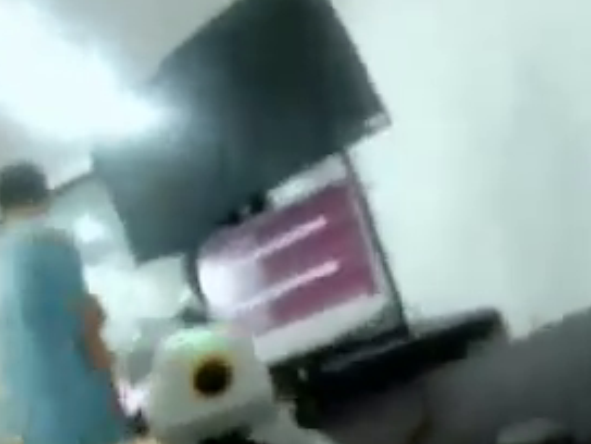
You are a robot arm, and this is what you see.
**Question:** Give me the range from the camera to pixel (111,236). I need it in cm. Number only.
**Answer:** 294

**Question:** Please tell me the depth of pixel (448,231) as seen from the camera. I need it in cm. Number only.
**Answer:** 150

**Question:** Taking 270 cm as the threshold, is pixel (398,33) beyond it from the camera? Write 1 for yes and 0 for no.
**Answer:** 0

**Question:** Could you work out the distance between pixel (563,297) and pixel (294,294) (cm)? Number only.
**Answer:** 66

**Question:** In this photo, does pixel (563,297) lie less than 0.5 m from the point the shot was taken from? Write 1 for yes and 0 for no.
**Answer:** 0

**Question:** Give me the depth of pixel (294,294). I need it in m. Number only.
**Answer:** 0.82

